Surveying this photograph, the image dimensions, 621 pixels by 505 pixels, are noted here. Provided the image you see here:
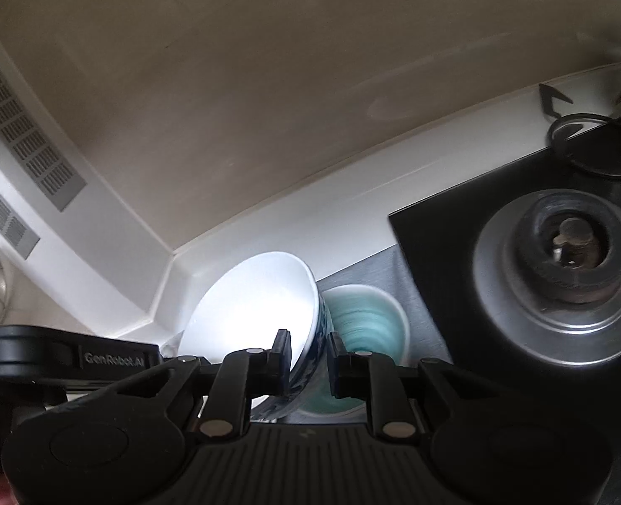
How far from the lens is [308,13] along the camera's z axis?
0.984 ft

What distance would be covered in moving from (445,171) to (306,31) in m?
0.263

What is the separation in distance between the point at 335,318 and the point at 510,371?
16.6 centimetres

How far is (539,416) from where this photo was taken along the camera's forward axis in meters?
0.049

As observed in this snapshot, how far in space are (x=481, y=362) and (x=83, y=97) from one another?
1.908ft

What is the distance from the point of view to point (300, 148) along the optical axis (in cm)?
42.5

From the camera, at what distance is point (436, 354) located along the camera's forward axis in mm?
235

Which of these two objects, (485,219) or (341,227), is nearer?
(485,219)

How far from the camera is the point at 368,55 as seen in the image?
0.339 m

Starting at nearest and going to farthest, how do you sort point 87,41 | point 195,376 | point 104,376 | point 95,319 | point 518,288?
point 195,376, point 104,376, point 518,288, point 87,41, point 95,319

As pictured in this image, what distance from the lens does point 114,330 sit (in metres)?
0.450

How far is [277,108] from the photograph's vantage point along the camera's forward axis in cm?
38.3

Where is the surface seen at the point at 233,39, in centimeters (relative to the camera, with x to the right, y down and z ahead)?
(-9.5, -26.7, 31.6)

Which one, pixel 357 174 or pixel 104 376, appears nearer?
pixel 104 376

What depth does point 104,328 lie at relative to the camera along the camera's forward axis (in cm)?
44.7

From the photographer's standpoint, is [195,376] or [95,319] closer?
[195,376]

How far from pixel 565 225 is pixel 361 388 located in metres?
0.245

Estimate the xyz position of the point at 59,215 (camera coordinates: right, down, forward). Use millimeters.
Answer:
(-348, -55, 328)

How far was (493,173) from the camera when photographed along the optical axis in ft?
1.138

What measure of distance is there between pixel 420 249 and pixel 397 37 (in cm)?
27.3

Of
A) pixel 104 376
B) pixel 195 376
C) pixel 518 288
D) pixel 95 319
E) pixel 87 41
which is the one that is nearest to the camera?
pixel 195 376

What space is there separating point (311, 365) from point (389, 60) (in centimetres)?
38.0

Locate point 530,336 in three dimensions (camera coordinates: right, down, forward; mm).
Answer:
(179, 66, 201)
